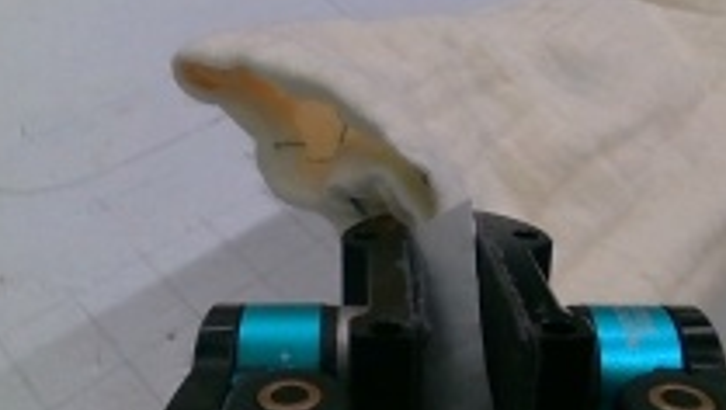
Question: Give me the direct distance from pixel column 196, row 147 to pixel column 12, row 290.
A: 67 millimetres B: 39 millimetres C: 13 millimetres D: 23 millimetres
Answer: A

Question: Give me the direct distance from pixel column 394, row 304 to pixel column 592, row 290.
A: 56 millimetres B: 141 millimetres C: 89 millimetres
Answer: A

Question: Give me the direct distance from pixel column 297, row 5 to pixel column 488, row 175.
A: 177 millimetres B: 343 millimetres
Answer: A

